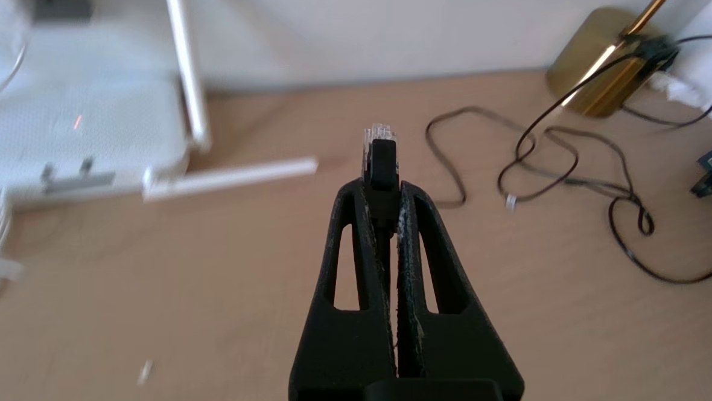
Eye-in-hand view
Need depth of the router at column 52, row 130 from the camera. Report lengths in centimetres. That's 36.1 centimetres.
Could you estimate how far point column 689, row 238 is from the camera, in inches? It's about 20.2 inches away.
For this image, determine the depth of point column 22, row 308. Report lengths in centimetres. Its depth is about 31.1 centimetres.
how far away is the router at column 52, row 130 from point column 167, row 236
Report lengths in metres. 0.145 metres or so.
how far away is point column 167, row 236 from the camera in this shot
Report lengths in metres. Point column 167, row 236 sits about 0.369 metres away.
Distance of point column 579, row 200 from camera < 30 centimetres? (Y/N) N
